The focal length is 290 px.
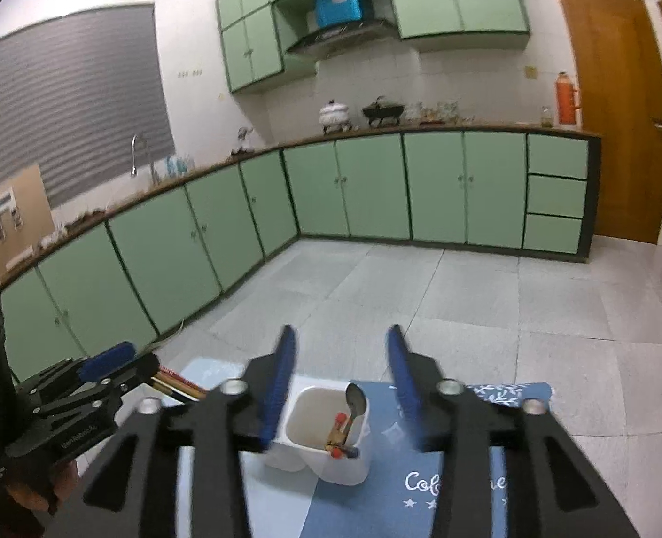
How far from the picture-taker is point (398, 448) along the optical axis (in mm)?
303

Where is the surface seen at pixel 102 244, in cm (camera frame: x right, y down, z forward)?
(-111.1, -11.3, 106.7)

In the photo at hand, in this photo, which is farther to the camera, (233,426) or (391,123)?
(391,123)

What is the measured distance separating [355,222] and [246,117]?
4.826 feet

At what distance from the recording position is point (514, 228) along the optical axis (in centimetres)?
143.7

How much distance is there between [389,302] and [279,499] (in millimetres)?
1206

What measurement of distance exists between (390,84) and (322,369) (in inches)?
79.29

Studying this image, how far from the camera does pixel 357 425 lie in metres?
0.23

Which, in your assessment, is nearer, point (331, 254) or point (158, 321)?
point (158, 321)

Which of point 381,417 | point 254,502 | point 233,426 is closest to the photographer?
point 233,426

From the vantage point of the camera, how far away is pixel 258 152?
186.8cm

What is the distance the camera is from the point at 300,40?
154.1cm

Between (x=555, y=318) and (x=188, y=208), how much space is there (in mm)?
1946

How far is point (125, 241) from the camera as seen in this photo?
3.845ft

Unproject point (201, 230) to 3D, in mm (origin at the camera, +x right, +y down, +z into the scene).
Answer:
(-748, -221, 1532)

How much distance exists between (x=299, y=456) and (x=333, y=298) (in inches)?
49.55

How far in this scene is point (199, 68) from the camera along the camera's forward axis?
5.861 ft

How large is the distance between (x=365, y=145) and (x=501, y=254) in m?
1.09

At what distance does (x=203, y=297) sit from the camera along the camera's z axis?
1596 mm

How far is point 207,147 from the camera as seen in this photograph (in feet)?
6.73

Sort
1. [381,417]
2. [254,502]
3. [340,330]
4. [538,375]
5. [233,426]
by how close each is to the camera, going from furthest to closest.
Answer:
[340,330], [538,375], [381,417], [254,502], [233,426]

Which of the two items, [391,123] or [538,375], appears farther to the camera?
[391,123]

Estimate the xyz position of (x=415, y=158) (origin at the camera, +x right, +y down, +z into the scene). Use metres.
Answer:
(0.495, -0.654, 1.561)
